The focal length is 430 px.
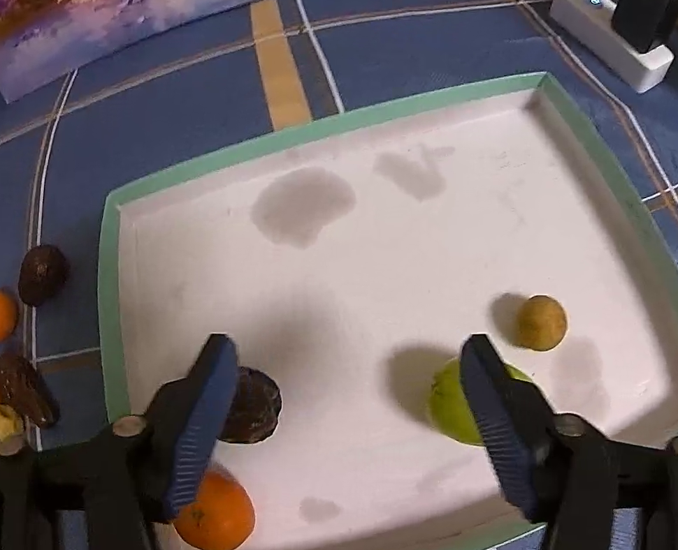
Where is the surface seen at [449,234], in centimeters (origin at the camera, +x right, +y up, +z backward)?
(5.9, 2.1, -22.5)

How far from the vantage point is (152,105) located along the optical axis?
0.29 m

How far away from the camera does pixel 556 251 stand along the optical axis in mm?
214

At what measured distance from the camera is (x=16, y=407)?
0.19 meters

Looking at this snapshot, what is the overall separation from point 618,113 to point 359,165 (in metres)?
0.19

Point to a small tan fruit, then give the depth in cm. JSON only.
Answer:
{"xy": [539, 322], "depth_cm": 18.0}

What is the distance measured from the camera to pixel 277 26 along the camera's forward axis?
309mm

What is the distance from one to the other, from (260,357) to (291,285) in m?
0.04

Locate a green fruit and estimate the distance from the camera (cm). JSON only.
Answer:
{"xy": [449, 408], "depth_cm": 16.4}

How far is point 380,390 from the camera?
0.650 ft

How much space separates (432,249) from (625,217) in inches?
4.56

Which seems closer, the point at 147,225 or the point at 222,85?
the point at 147,225

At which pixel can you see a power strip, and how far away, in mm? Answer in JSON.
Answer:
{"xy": [613, 39], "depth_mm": 248}

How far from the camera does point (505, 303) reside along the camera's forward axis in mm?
207

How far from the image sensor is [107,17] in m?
0.30

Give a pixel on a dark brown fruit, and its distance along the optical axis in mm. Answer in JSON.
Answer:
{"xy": [253, 408], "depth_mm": 171}

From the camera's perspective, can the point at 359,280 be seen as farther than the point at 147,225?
No

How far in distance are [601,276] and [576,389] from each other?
2.54 inches

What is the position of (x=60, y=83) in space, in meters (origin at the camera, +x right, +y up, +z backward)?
(-0.280, 0.182, -0.329)

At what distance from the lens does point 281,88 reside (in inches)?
10.75
